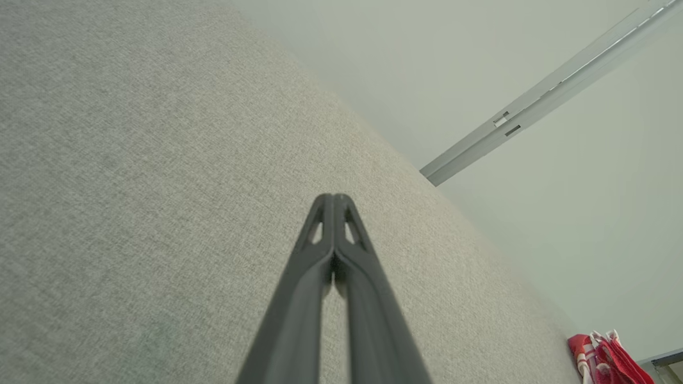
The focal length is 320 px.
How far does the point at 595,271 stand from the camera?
0.91 meters

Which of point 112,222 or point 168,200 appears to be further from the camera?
point 168,200

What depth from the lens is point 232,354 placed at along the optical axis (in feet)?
0.51

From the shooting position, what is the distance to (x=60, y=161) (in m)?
0.14

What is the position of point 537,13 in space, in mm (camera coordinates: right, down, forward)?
(371, -338, 593)

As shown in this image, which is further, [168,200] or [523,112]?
[523,112]

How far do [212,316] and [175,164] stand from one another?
0.09 meters

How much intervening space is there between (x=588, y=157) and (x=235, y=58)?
2.654 feet

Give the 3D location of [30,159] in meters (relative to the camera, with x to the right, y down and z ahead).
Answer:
(-0.148, -0.015, 0.134)

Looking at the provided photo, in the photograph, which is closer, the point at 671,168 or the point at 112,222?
the point at 112,222

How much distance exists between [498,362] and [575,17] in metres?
0.63

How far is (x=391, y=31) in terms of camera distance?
0.65m

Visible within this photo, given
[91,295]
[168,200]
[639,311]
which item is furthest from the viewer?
[639,311]

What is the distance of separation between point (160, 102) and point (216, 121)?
40 millimetres

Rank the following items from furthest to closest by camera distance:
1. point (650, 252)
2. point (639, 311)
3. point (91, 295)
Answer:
point (639, 311) → point (650, 252) → point (91, 295)

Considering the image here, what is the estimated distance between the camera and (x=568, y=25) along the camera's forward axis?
0.60 metres

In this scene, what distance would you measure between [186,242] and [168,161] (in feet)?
0.18

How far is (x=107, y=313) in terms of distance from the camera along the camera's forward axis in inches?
5.03

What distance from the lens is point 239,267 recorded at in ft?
0.59

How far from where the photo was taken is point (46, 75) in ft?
0.52

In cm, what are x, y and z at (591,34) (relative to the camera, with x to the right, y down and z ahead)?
(47.7, -29.9, 59.9)

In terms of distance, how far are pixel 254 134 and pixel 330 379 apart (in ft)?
0.60

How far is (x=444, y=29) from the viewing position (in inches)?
25.03
